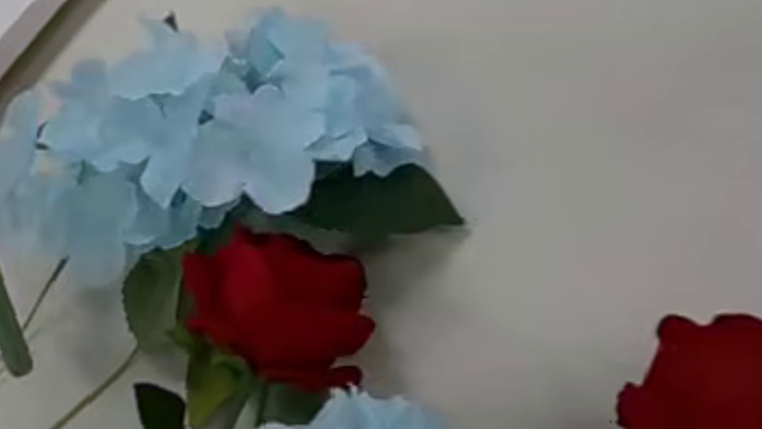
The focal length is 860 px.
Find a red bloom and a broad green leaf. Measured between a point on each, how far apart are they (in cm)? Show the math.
Red bloom: at (288, 310), depth ≈ 35.9 cm
Broad green leaf: at (160, 417), depth ≈ 39.1 cm
Gap in the image plane ≈ 8.0 cm
Depth gap = 39.1 − 35.9 = 3.2 cm
Total distance = √(gap in the image plane² + depth gap²) = √(8.0² + 3.2²) = 8.6 cm
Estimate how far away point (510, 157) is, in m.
0.413
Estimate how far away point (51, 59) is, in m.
0.697
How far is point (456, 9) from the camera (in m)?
0.480
